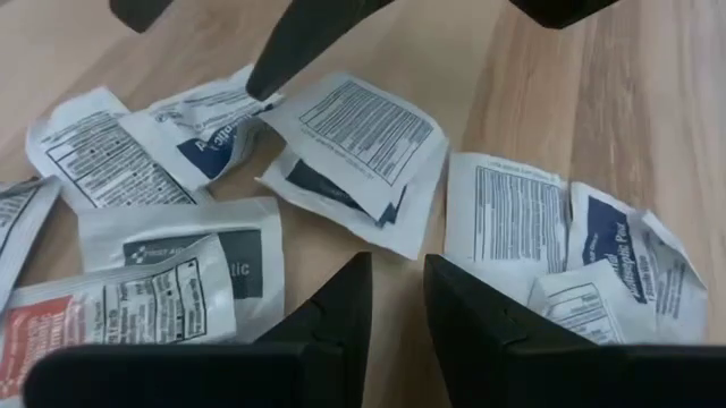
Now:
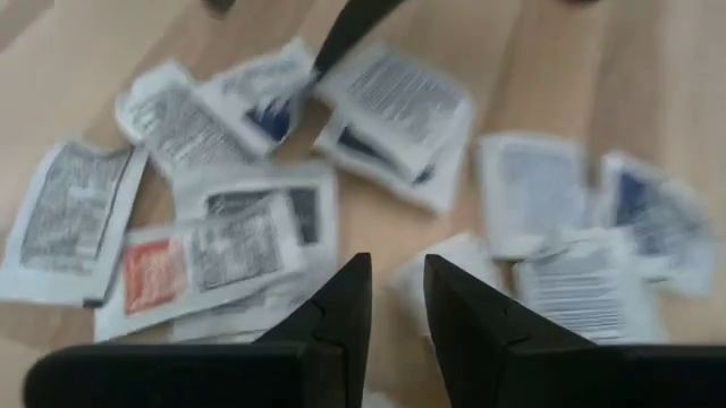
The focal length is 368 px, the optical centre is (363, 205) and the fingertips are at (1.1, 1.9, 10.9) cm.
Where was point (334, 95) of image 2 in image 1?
[285, 124]
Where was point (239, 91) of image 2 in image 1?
[178, 121]
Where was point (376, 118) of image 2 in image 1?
[333, 148]
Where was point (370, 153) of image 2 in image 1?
[326, 190]
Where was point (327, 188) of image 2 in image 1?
[273, 232]
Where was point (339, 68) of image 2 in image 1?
[293, 95]
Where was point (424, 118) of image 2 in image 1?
[389, 150]
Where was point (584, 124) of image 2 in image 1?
[564, 156]
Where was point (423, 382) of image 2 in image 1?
out of view
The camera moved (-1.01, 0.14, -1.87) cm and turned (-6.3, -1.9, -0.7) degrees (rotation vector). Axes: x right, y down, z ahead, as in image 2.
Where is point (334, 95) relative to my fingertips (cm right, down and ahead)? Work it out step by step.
Match in image 1: (285, 124)
Lens distortion: small
Corrected for the turn = (285, 124) rotated by (6.3, 1.9, 0.7) degrees = (297, 80)
Parallax in x = 297 - 334 = -37 px
Pixels from centre = 297 - 363 = -66 px
Depth = (focal length × move right - pixels from centre × move ahead) / parallax = (368 × (-1.01) - (-66) × (-1.87)) / (-37) = (-371.68 - 123.42) / (-37) = -495.1 / (-37) = 13.4 cm
Right of the camera = (x - centre x) × depth / focal length = (334 - 363) × 13.4 / 368 = -1.1 cm
Down from the camera = (y - centre y) × depth / focal length = (95 - 205) × 13.4 / 368 = -4.0 cm
From the fingertips = (right, down, depth) - fingertips = (-1.1, -4.0, 13.4) - (1.1, 1.9, 10.9) = (-2.2, -5.9, 2.5) cm
Would the fingertips close on that exact spot? no
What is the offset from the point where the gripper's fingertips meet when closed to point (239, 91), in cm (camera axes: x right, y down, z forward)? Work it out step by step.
Match in image 1: (178, 121)
Lens distortion: small
Corrected for the turn = (178, 121) rotated by (6.3, 1.9, 0.7) degrees = (189, 77)
Parallax in x = 189 - 239 = -50 px
Pixels from centre = 189 - 363 = -174 px
Depth = (focal length × move right - pixels from centre × move ahead) / parallax = (368 × (-1.01) - (-174) × (-1.87)) / (-50) = (-371.68 - 325.38) / (-50) = -697.06 / (-50) = 13.9 cm
Right of the camera = (x - centre x) × depth / focal length = (239 - 363) × 13.9 / 368 = -4.7 cm
Down from the camera = (y - centre y) × depth / focal length = (91 - 205) × 13.9 / 368 = -4.3 cm
From the fingertips = (right, down, depth) - fingertips = (-4.7, -4.3, 13.9) - (1.1, 1.9, 10.9) = (-5.8, -6.2, 3.0) cm
Would the fingertips close on that exact spot? no
